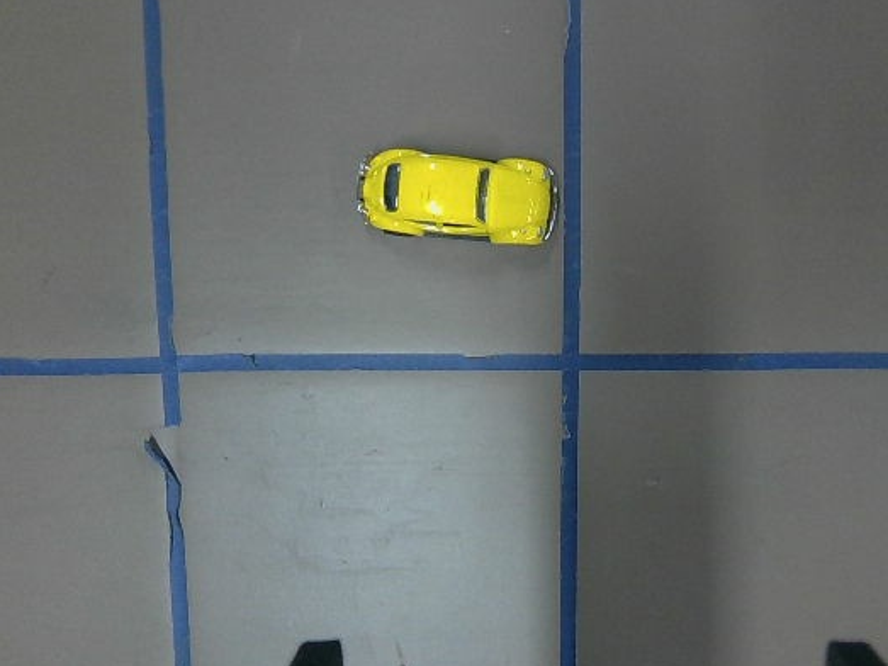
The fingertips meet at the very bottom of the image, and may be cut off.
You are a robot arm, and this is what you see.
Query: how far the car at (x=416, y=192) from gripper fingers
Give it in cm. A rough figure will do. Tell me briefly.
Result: Roughly 32cm.
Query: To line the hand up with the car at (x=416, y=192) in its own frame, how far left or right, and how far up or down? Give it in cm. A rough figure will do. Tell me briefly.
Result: Move 7cm to the left and 13cm up.
